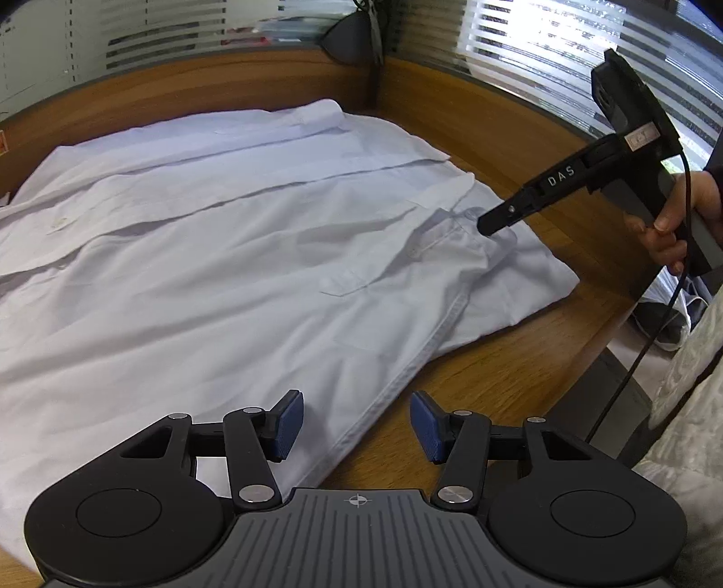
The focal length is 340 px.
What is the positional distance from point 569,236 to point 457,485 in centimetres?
43.3

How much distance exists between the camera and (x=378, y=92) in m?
0.590

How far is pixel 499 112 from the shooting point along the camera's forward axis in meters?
0.403

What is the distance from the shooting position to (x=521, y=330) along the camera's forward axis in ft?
0.826

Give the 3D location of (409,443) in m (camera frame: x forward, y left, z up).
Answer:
(0.182, -0.027, -0.075)

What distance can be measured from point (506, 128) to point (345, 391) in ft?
1.429

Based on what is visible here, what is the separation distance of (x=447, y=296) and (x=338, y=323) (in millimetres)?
88

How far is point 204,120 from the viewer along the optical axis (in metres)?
0.431

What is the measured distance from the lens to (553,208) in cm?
39.2

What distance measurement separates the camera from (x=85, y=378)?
0.153m

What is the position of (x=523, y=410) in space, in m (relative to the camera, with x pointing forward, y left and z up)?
(0.204, -0.109, -0.066)

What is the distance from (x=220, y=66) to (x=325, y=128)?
0.717ft

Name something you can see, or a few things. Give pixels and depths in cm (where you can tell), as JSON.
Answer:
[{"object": "black cable", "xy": [635, 364]}, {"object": "white button-up shirt", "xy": [204, 253], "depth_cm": 25.5}]

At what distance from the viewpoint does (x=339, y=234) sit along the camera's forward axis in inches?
11.25

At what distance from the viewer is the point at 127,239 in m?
0.254

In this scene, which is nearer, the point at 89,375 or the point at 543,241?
the point at 89,375

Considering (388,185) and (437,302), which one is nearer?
(437,302)

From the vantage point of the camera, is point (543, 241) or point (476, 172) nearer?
point (543, 241)
